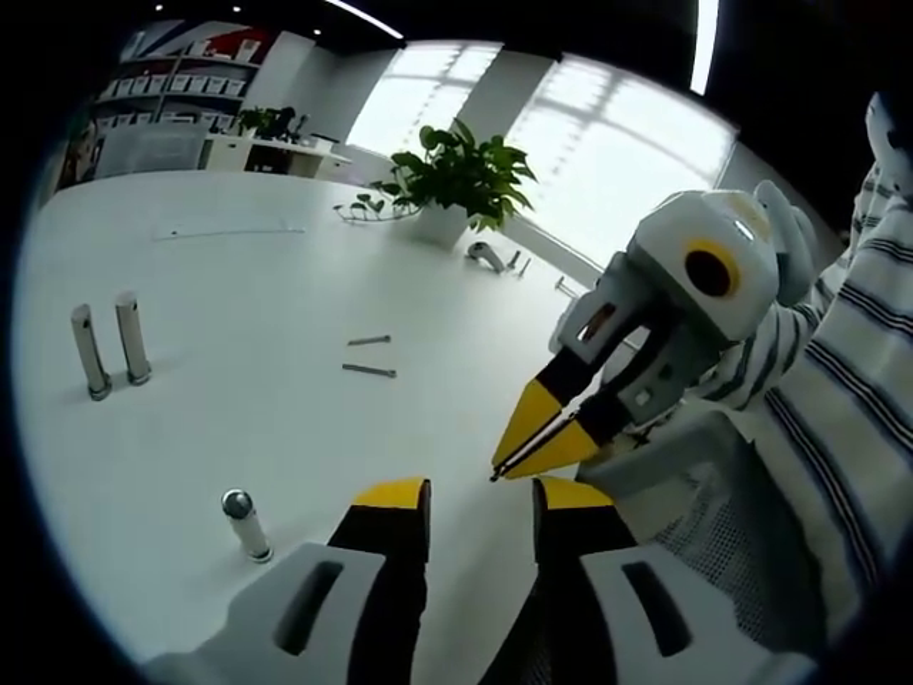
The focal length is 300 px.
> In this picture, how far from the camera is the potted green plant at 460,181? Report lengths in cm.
About 70.3 cm.
